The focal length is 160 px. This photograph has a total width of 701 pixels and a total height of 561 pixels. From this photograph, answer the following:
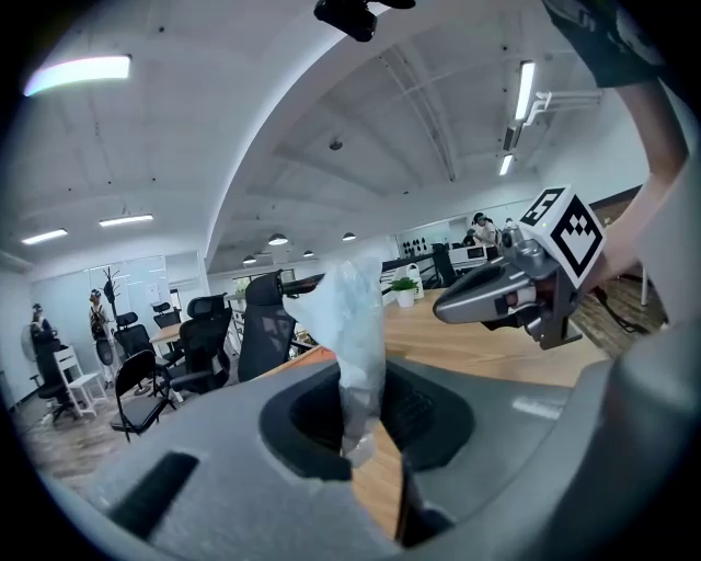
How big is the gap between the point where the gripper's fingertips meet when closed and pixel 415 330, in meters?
0.516

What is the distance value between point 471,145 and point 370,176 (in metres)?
2.891

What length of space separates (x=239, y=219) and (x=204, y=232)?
1.336m

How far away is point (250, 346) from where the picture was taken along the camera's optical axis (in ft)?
2.598

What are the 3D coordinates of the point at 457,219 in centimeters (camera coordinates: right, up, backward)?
(360.8, 206.4, -510.2)

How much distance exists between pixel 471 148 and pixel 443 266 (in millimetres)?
3738

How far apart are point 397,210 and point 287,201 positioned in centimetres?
380.3

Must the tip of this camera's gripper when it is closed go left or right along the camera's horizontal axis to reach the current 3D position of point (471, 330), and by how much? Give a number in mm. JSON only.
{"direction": "right", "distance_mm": 357}

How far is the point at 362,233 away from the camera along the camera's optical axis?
6245 mm

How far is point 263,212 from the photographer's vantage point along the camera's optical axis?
4722mm

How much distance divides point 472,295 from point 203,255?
5532 millimetres

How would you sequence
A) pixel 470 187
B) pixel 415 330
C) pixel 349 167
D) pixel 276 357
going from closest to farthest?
pixel 415 330
pixel 276 357
pixel 349 167
pixel 470 187

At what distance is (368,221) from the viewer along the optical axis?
614.7cm

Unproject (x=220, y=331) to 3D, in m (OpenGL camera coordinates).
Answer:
(-1.079, -0.430, -1.087)

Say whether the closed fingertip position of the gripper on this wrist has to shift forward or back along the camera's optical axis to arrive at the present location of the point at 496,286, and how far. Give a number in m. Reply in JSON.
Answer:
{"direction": "forward", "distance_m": 0.023}

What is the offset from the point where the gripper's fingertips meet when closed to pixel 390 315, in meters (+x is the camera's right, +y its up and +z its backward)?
(0.170, -0.130, -0.691)

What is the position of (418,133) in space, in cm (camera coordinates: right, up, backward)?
(139.4, 315.5, -276.9)

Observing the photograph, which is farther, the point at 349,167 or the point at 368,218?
the point at 368,218

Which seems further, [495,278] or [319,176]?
[319,176]

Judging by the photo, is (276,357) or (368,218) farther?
(368,218)

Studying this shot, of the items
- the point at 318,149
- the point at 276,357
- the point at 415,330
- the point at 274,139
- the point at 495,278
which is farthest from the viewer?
the point at 318,149

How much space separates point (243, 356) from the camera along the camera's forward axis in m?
0.799

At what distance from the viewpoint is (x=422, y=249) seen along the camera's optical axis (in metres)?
5.640

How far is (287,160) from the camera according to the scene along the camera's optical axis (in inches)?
117.82

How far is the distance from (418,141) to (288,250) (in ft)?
19.885

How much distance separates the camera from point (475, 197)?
4.564 metres

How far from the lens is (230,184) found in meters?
1.391
